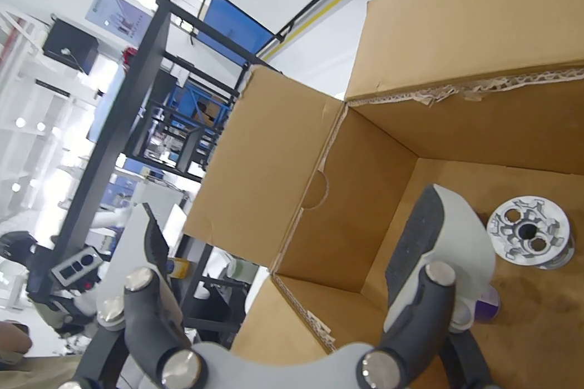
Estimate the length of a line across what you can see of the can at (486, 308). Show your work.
Real span ≈ 3.6 cm
Endpoints: (479, 323), (496, 290)
Span in pixels = √((496 - 479)² + (323 - 290)²) = 37 px
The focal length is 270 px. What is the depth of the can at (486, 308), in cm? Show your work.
Depth = focal length · real span / span in pixels = 270 · 3.6 / 37 = 26.3 cm
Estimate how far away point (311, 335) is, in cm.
23.2
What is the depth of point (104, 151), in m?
0.605
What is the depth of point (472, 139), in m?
0.262
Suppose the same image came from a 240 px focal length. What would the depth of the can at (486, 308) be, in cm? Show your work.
Depth = focal length · real span / span in pixels = 240 · 3.6 / 37 = 23.4 cm
